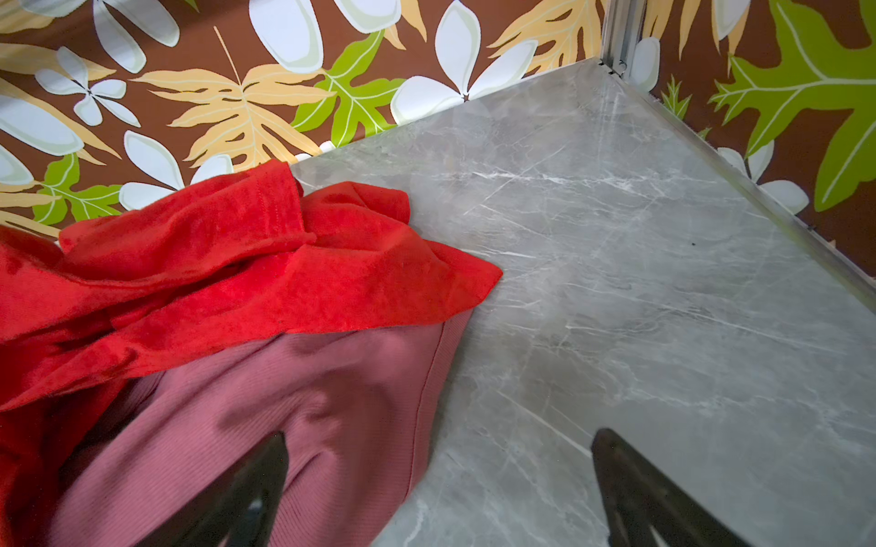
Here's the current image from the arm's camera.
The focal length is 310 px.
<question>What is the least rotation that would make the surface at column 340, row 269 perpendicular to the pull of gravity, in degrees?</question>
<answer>37</answer>
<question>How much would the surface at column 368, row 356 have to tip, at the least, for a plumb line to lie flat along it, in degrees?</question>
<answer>19</answer>
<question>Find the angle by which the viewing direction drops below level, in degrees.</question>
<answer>51</answer>
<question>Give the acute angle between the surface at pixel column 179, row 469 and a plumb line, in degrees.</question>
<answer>65</answer>
